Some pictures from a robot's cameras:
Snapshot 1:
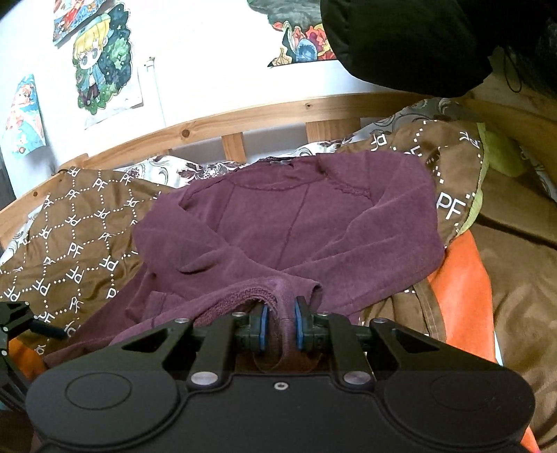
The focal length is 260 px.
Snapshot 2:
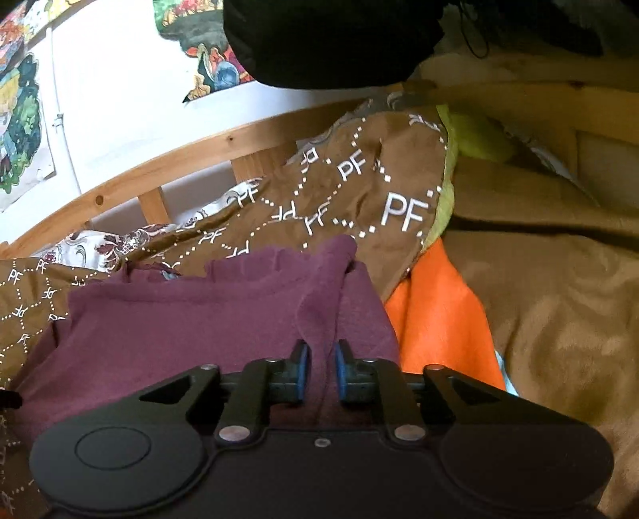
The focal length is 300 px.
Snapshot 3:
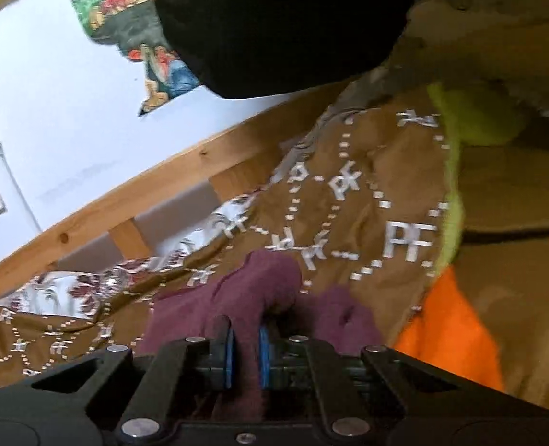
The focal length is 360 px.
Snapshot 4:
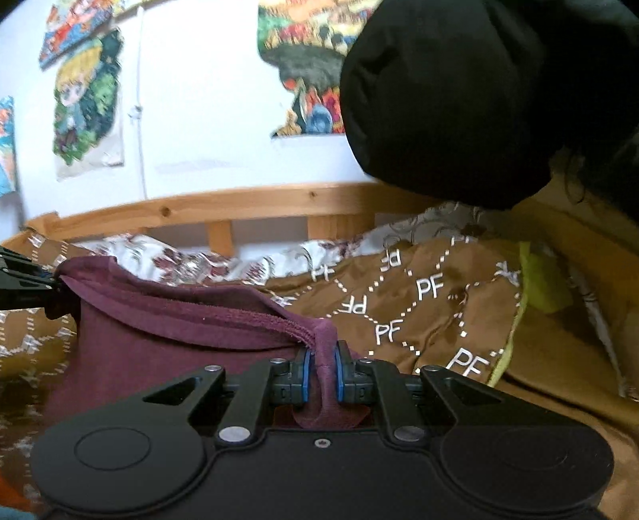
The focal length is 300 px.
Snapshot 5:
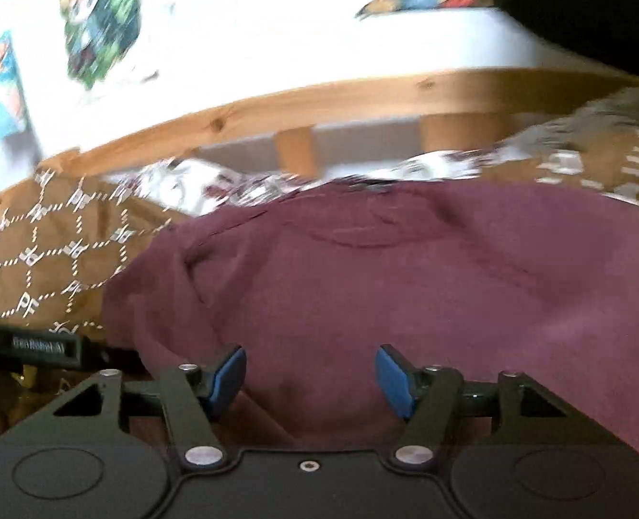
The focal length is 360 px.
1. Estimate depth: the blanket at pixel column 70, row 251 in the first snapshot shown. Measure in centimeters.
36.5 cm
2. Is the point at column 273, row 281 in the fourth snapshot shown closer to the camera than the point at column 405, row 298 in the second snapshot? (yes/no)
no
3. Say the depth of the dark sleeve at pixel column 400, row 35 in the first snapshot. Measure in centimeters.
20.3 cm
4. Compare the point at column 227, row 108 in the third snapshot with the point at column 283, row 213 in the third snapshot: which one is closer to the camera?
the point at column 283, row 213 in the third snapshot
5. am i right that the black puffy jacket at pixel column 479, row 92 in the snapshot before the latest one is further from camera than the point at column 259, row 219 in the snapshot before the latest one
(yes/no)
no
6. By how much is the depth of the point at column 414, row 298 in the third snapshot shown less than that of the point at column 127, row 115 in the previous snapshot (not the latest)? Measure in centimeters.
27.1 cm
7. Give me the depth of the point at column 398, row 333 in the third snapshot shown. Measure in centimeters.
19.8 cm
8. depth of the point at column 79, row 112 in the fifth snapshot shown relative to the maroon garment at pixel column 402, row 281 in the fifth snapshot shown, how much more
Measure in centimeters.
35.1 cm
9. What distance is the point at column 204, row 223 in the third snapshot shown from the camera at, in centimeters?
53.2 cm
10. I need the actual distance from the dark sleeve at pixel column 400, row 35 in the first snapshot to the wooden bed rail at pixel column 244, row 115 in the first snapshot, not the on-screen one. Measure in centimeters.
38.1 cm
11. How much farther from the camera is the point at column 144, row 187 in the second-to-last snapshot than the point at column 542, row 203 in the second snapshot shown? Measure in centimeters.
36.3 cm
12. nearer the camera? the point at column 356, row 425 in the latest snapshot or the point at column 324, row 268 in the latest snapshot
the point at column 356, row 425 in the latest snapshot
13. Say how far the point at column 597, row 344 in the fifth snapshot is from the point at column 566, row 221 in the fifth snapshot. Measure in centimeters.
8.0 cm
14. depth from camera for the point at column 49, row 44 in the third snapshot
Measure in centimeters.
49.7 cm
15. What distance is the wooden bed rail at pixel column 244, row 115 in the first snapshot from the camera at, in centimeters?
51.3 cm
